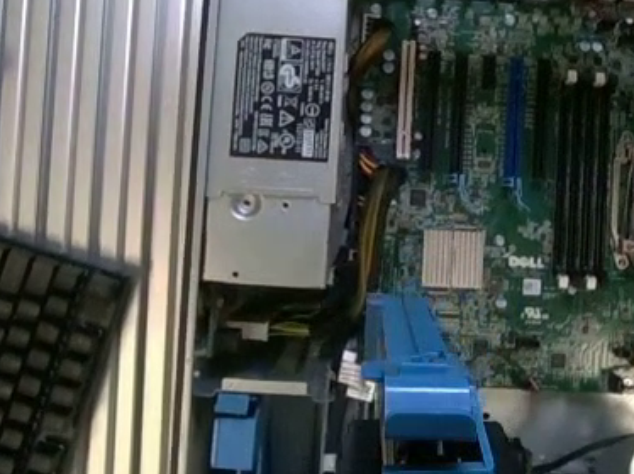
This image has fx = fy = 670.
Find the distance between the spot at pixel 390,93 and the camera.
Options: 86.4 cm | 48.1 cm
48.1 cm
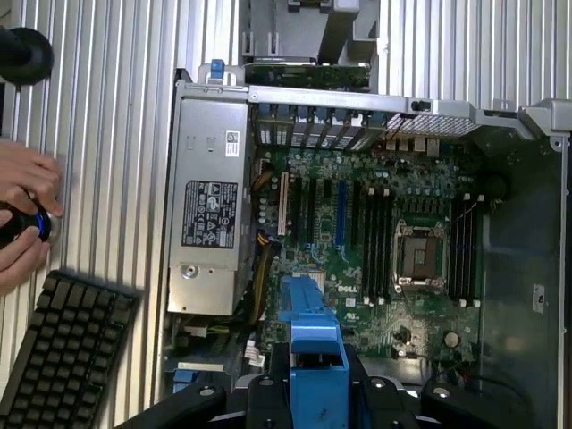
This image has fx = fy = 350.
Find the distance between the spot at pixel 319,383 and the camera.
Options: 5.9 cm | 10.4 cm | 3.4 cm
10.4 cm
